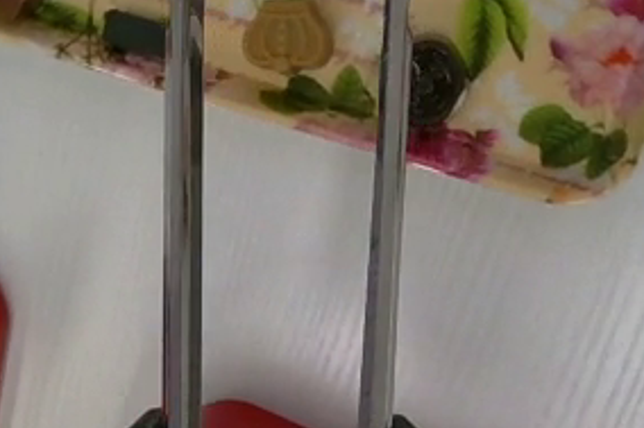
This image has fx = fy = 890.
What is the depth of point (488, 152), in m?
0.280
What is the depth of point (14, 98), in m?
0.307
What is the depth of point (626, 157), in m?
0.262
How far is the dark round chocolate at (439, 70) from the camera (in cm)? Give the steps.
Actual size ≈ 2.5 cm
Edges: (436, 126), (441, 40)
Size in pixels = √((441 - 436)² + (126 - 40)²) = 86 px
Depth = focal length × actual size / size in pixels = 890 × 2.5 / 86 = 25.9 cm
